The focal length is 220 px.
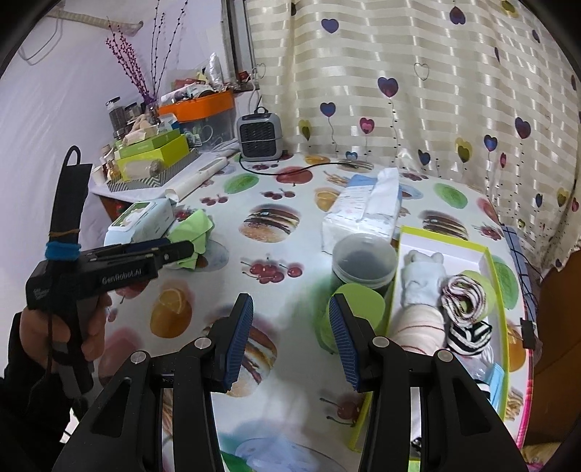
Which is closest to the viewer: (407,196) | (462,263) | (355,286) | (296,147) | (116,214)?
(355,286)

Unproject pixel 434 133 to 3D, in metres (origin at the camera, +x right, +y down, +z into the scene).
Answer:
(0.416, -0.316, 0.482)

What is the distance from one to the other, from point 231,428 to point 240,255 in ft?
0.755

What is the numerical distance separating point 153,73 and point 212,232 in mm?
906

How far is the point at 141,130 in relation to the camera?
0.548 meters

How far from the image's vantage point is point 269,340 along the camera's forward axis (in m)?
0.220

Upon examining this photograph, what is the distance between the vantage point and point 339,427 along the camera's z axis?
0.144m

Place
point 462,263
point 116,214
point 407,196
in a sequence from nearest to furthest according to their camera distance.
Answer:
point 462,263
point 407,196
point 116,214

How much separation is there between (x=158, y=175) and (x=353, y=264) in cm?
59.7

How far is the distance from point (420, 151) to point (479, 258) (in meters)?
0.431

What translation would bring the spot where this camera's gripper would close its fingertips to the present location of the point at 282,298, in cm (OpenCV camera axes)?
(-0.9, 2.8, 12.9)

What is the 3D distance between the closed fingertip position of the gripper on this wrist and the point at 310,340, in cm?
11.0

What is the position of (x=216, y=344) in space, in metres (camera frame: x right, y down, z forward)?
(-0.028, 0.039, 0.078)

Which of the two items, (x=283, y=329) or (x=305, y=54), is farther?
(x=305, y=54)

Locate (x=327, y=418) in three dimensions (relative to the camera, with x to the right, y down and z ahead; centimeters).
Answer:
(3.4, 15.7, 15.3)

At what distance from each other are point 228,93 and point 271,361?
2.782 feet

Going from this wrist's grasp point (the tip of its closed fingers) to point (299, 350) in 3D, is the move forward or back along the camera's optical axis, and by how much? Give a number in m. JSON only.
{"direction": "forward", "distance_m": 0.079}

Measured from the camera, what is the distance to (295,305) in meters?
0.250

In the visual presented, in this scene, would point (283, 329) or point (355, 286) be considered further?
point (283, 329)

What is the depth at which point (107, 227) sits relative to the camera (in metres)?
0.899

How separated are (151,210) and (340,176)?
0.398 m

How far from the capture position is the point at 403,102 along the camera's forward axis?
48.3 cm

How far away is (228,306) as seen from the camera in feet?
0.837

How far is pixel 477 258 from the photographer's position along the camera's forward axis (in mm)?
247

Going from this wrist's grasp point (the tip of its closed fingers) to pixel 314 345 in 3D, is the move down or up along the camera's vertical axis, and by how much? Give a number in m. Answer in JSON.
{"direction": "down", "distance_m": 0.068}

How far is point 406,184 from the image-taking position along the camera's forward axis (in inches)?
17.31

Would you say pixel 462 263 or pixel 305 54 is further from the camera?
pixel 305 54
